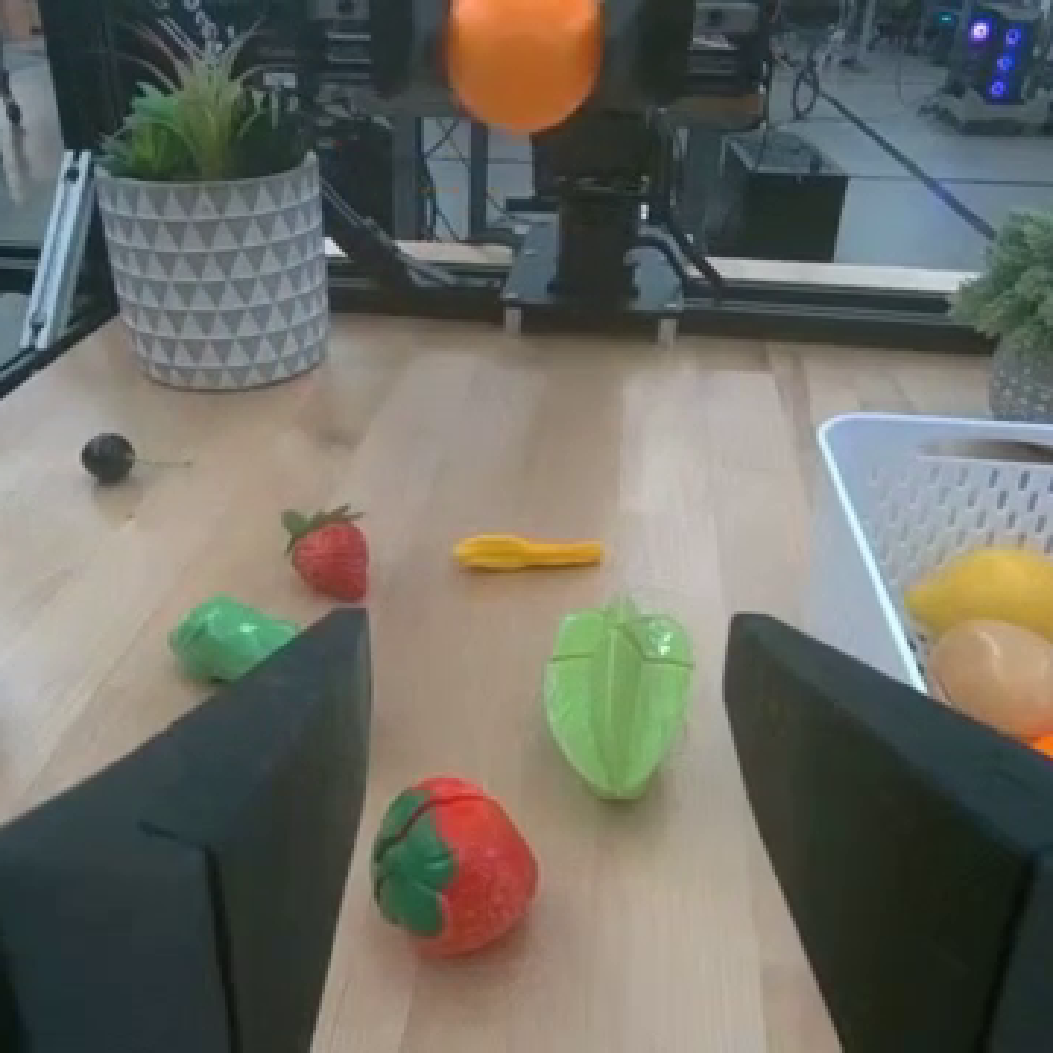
If the yellow lemon seen at (1001, 583) were turned to face the tiny dark fruit seen at (103, 451), would it be facing to the right or left in the photo?
Answer: left
If the photo were cut vertically halfway between the tiny dark fruit seen at (103, 451) and the large strawberry seen at (448, 864), would the large strawberry seen at (448, 864) be on the left or right piece?
Answer: right
If the photo were rotated 180 degrees, which side of the large strawberry seen at (448, 864) would the yellow lemon seen at (1001, 583) be on, left or right?
Answer: left
